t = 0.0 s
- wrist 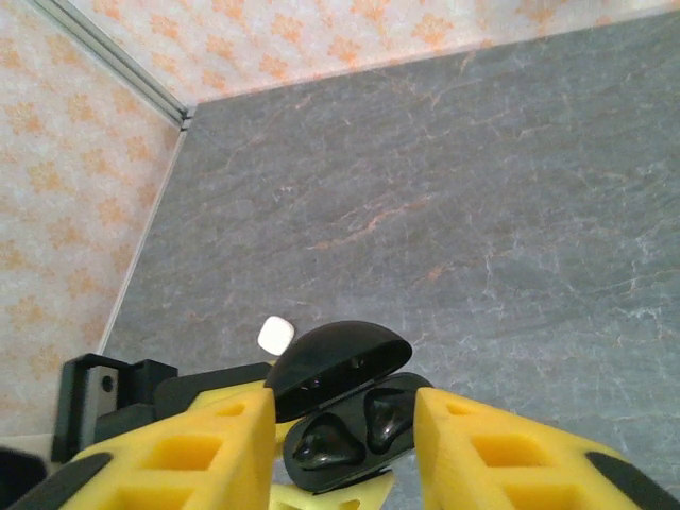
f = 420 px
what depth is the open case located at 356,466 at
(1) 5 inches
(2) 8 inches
1

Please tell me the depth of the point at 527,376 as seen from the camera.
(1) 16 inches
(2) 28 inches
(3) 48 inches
1

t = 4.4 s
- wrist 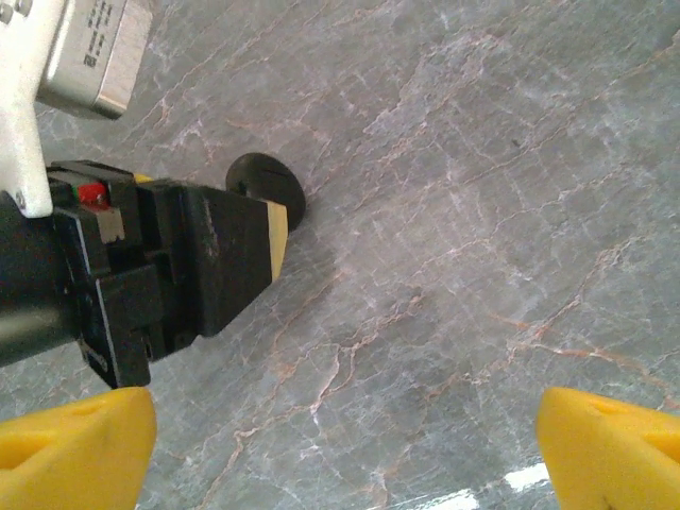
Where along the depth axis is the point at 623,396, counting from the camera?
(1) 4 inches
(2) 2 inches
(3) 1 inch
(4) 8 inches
4

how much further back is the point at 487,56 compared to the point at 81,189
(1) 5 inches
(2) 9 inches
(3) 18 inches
1

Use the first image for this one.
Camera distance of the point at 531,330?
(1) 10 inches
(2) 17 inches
2

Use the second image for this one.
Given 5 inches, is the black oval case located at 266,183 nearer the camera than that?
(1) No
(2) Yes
1

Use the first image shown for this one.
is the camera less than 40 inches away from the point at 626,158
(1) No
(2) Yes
2

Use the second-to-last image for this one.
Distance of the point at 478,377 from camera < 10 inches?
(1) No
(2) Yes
1

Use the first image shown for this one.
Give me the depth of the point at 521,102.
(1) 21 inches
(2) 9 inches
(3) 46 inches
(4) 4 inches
1

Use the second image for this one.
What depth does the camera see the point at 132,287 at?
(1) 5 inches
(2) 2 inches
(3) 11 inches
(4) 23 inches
1

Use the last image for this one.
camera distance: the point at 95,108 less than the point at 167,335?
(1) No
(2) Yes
2

